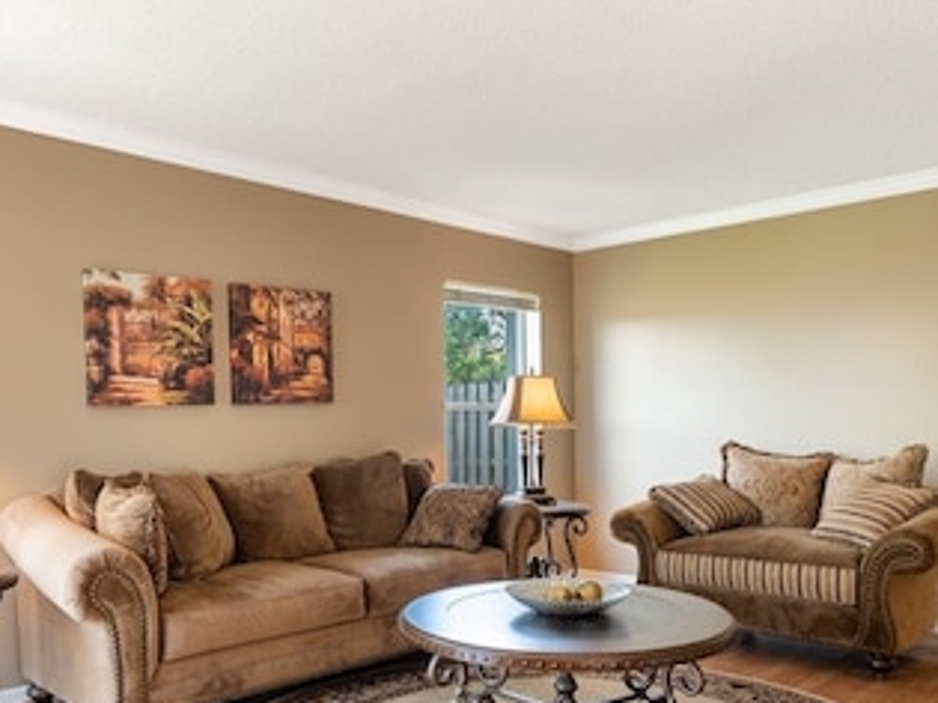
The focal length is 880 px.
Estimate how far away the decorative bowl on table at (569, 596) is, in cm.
278.1
